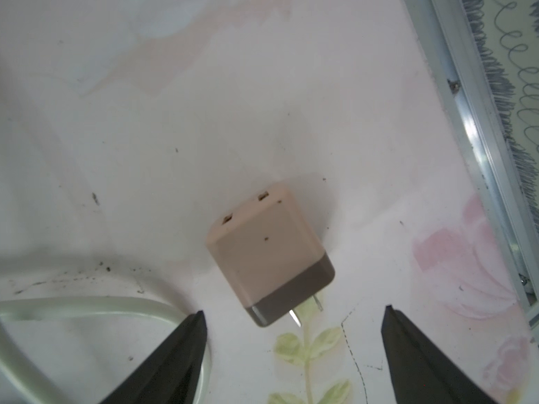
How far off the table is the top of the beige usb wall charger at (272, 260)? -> It reaches 2.6 centimetres.
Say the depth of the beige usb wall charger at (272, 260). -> I'd estimate 9.7 centimetres.
